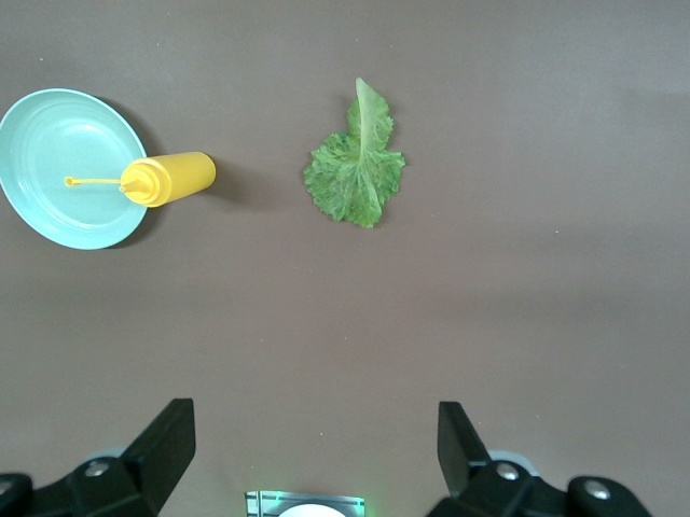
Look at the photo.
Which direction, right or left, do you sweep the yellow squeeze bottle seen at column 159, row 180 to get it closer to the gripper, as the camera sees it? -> Right
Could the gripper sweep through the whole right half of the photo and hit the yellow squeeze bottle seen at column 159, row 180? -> No
